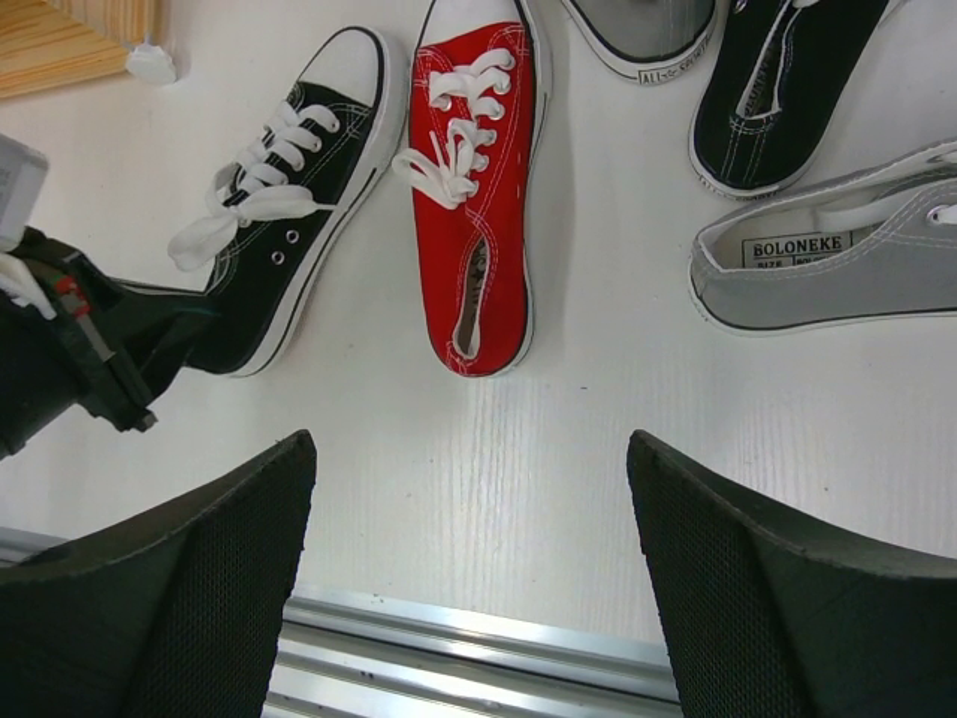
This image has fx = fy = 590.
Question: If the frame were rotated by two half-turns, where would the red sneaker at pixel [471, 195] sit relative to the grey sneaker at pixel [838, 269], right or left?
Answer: left

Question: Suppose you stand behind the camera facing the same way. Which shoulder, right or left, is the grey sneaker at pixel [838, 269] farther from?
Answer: left

